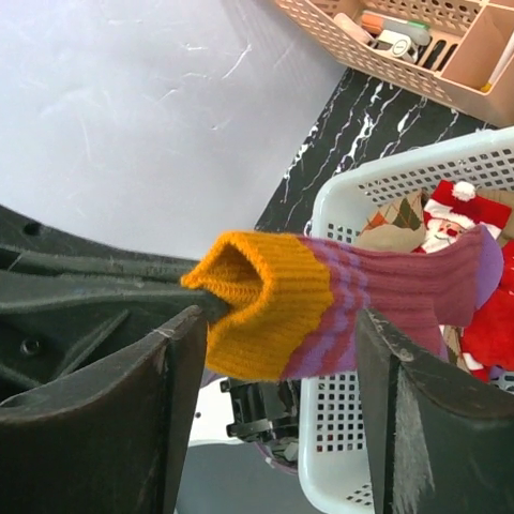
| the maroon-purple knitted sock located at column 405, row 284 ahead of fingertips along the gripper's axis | 1.9 in |
